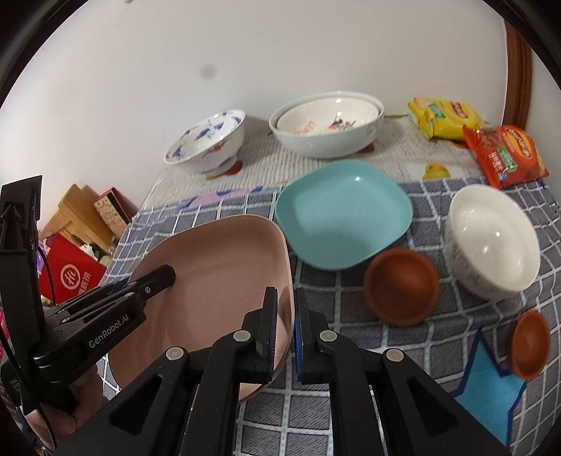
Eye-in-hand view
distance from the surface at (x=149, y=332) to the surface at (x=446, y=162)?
43.7 centimeters

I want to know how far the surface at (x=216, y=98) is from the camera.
39.1 centimeters

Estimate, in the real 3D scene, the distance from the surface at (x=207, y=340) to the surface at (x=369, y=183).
24.9 centimeters

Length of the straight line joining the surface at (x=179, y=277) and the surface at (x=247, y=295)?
7.4 centimeters

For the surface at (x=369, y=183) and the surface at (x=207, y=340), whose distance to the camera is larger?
The surface at (x=369, y=183)

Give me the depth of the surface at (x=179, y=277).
17.6 centimeters

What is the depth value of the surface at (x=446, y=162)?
25.9 centimeters

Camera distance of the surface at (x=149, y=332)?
13.9 centimeters

